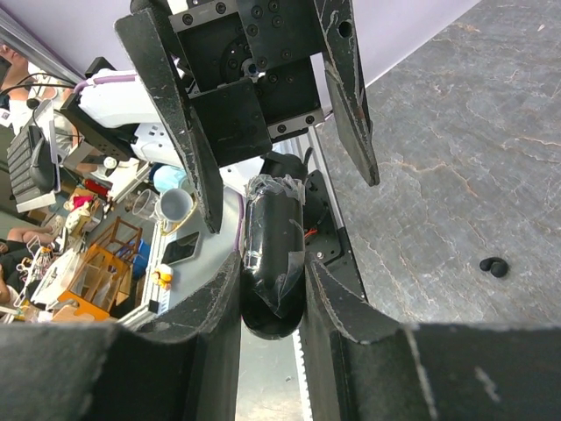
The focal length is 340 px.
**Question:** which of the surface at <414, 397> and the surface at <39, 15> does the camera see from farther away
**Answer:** the surface at <39, 15>

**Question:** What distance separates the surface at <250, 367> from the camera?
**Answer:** around 54.1 cm

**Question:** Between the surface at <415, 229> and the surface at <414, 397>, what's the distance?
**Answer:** around 46.6 cm

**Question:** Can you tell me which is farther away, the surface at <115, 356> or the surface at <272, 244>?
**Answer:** the surface at <272, 244>

